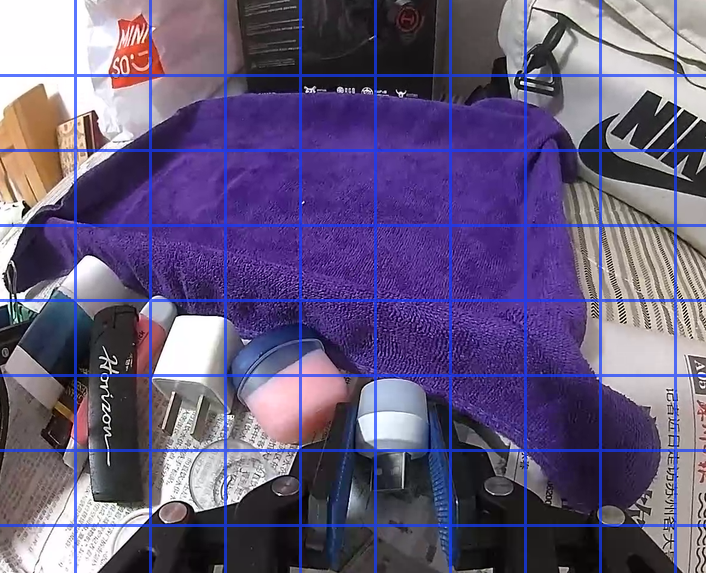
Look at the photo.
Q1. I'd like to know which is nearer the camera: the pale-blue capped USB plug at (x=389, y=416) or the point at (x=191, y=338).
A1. pale-blue capped USB plug at (x=389, y=416)

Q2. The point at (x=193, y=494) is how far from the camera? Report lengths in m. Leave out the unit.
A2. 0.109

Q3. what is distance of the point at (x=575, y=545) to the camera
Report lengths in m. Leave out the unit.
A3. 0.051

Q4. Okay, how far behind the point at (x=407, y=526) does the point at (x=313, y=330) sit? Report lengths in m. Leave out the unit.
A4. 0.037

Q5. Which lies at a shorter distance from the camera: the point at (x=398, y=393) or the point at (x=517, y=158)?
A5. point at (x=398, y=393)

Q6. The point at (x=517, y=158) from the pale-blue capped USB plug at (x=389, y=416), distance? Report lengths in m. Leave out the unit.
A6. 0.198

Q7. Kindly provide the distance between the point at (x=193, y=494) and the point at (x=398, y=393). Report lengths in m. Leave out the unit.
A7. 0.082

